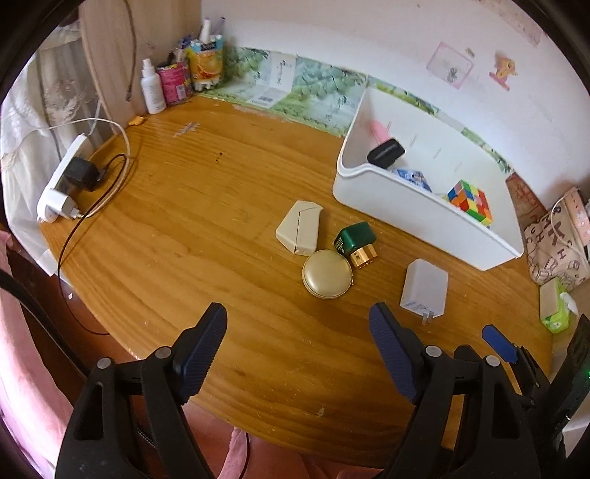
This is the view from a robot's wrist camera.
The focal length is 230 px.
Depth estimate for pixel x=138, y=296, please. 211 millimetres
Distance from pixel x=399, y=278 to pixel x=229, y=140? 329 millimetres
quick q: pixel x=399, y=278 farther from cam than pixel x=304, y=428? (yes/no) Yes
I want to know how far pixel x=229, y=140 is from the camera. 333 millimetres
